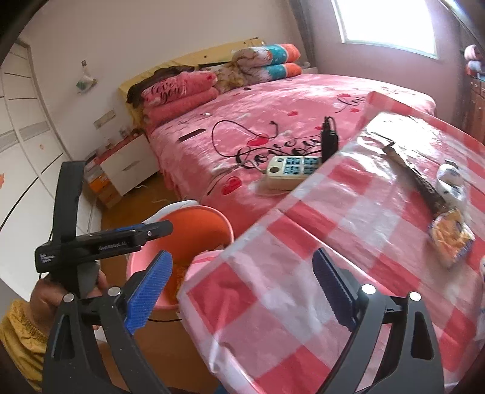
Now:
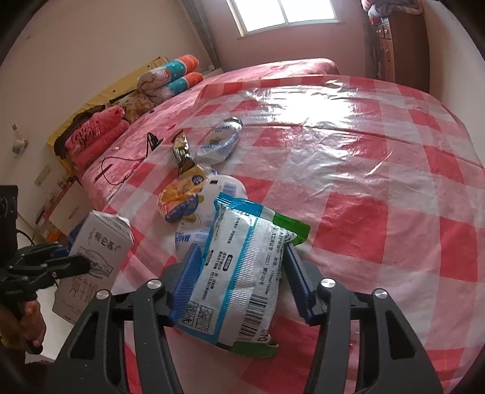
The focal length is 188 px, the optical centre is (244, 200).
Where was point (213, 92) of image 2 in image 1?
[382, 103]
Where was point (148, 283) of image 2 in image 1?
on the gripper
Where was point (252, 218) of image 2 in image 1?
out of view
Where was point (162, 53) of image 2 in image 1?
[260, 34]
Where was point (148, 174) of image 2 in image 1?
[369, 182]
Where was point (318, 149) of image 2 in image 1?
out of view
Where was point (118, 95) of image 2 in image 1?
[209, 62]
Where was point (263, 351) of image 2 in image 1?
out of view
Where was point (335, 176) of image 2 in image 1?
out of view
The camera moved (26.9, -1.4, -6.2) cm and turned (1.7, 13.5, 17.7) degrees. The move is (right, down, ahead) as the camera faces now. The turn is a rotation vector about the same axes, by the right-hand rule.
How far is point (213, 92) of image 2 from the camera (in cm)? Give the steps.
Match in image 1: (382, 103)
Lens distortion: too large to triangulate
Depth ~ 46.9 cm
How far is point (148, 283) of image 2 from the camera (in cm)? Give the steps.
Match in image 1: it moves with the camera, so can't triangulate
Depth ~ 7.2 cm
